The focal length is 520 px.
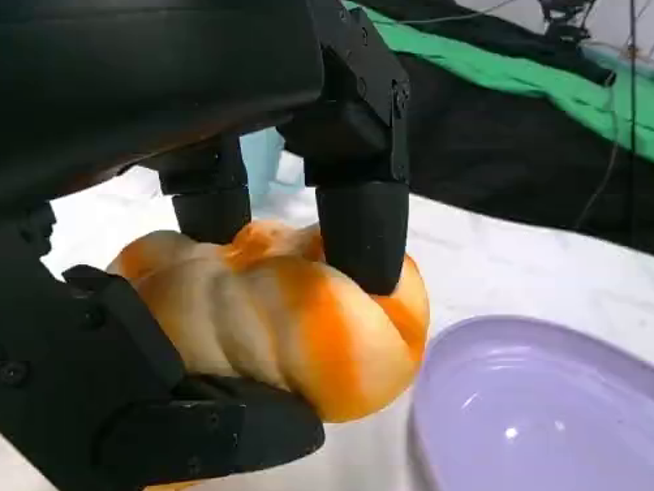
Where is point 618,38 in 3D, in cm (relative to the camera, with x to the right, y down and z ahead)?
(102.9, -73.6, 177.5)

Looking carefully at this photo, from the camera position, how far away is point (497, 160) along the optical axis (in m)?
0.687

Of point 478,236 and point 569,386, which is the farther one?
point 478,236

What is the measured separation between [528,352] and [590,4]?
1.061 m

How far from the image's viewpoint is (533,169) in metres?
0.685

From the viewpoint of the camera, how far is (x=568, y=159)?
26.55 inches

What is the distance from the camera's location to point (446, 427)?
0.249m

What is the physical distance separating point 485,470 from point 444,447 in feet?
0.070

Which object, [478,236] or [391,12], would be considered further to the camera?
[391,12]

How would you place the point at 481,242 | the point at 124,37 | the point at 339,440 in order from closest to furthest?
the point at 124,37 < the point at 339,440 < the point at 481,242

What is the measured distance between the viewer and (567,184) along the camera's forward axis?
687 millimetres

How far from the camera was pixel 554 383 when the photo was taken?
0.297m

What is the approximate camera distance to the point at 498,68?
722mm

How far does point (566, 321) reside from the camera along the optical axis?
1.262ft

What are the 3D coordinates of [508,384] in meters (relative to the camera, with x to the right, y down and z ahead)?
(0.102, 0.078, 0.287)

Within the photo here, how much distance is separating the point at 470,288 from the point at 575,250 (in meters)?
0.182

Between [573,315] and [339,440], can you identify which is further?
[573,315]

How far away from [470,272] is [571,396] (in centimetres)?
13.5

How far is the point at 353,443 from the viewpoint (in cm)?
23.6

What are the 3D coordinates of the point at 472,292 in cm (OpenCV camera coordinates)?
(10.9, 3.5, 38.5)

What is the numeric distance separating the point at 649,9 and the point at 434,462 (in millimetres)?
2077

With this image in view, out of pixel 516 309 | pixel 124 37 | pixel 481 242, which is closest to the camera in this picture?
pixel 124 37

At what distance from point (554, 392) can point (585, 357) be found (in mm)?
36
